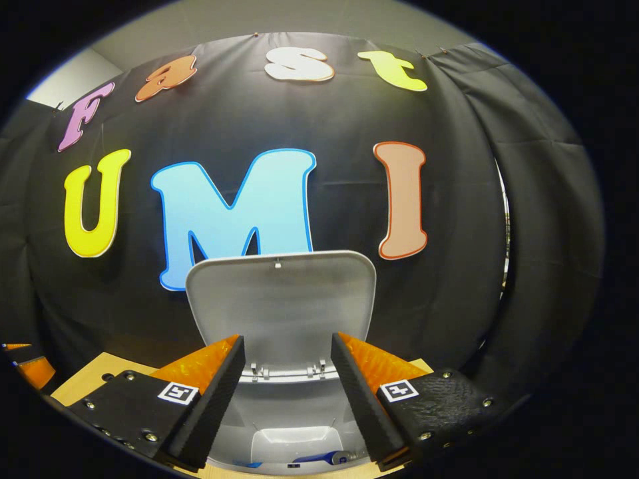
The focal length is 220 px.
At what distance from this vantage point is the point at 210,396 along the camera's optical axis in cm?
5.7

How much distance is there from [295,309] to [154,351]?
1.704 ft

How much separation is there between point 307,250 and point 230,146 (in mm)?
279

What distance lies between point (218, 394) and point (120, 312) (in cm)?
54.2

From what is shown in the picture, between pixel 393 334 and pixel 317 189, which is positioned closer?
pixel 317 189

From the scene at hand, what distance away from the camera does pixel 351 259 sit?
0.18 metres

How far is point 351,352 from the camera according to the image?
4.57 inches

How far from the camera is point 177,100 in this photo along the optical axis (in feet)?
1.05

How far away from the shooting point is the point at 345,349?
120mm

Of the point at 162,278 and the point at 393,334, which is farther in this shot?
the point at 393,334

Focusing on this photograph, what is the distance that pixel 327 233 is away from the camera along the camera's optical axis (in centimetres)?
40.8

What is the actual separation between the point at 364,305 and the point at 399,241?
0.952 ft

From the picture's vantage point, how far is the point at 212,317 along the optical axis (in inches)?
6.88

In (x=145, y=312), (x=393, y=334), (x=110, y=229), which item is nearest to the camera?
(x=110, y=229)

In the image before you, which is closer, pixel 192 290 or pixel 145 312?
pixel 192 290

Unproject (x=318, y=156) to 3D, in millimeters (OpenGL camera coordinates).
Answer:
(3, 186, -394)

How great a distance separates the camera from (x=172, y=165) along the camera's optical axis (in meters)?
0.33

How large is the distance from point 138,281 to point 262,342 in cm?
37.4

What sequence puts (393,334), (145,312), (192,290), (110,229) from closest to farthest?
(192,290), (110,229), (145,312), (393,334)

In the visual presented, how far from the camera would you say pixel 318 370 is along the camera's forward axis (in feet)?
0.71

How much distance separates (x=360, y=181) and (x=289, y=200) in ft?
0.50

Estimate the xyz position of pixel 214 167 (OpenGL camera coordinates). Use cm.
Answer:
(-19.7, 16.2, -35.5)

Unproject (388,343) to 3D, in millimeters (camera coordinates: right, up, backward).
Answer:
(193, -304, -479)
